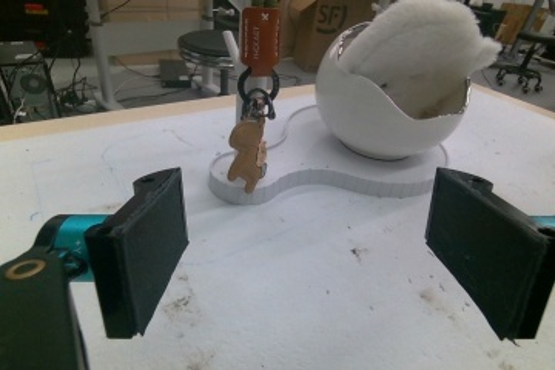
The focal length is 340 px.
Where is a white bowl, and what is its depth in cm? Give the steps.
Position in the image: (363, 116)
Opposite edges: (321, 64), (447, 135)
Size in pixels = √((447 − 321)² + (135 − 64)²) = 145 px
Real size ≈ 12.3 cm
Depth = focal length × real size ÷ size in pixels = 340 × 12.3 ÷ 145 = 28.8 cm
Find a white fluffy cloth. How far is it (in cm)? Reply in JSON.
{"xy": [421, 48], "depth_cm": 24.4}
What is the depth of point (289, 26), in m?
2.573
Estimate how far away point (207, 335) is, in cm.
17.2
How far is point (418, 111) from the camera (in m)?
0.323
